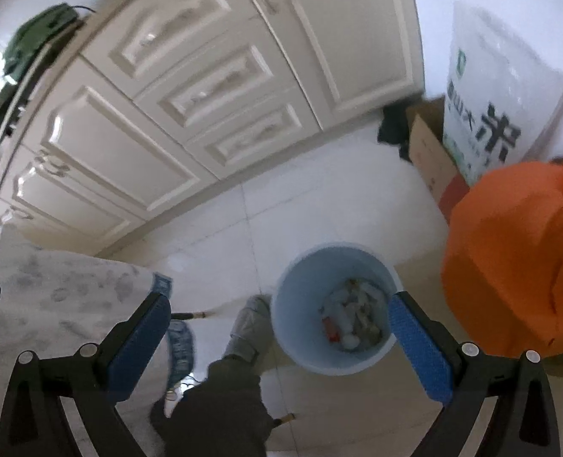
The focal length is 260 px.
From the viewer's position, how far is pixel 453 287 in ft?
1.19

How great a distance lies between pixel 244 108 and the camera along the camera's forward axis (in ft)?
2.25

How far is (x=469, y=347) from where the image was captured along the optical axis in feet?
0.21

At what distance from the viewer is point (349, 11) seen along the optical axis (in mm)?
463

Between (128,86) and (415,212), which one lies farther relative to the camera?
(415,212)

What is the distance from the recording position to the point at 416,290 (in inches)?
24.27

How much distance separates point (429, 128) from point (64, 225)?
142.0 centimetres

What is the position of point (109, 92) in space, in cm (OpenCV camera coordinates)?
(-44.7, -35.0, 50.4)

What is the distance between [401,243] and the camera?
2.226 feet

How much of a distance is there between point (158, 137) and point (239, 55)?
13.56 inches

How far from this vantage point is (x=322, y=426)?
22.41 inches

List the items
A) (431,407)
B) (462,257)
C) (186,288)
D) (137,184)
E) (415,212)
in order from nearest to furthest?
1. (462,257)
2. (431,407)
3. (415,212)
4. (137,184)
5. (186,288)

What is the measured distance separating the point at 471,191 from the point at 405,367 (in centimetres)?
47.6

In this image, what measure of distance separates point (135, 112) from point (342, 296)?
29.67 inches

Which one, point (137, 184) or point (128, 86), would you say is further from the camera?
point (137, 184)

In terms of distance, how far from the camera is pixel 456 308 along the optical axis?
374 millimetres

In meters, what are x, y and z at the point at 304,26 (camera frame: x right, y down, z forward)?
(0.059, -0.485, 0.494)

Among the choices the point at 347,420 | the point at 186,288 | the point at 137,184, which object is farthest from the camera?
the point at 186,288

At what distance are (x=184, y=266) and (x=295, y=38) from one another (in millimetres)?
866

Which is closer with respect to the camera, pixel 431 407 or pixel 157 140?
pixel 431 407

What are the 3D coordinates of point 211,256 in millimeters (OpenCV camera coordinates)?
(-257, 102, 934)

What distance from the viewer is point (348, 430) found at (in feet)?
1.77

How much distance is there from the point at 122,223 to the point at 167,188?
12.68 inches
